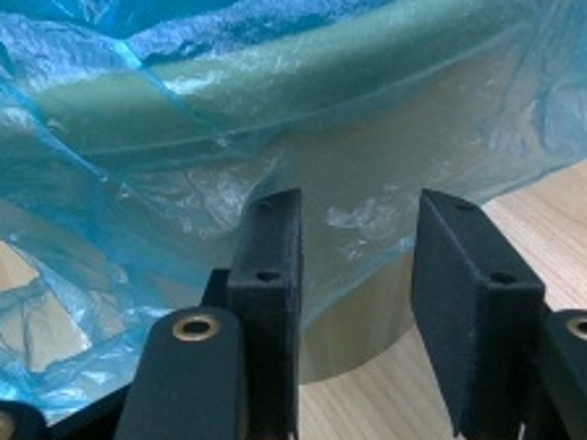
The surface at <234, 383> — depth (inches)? 2.4
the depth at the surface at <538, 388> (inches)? 2.8
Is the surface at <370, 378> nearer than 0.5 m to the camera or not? yes
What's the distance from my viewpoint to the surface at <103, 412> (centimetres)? 6.9
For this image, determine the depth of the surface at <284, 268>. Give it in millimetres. 78
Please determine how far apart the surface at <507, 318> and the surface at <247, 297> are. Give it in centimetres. 3.4
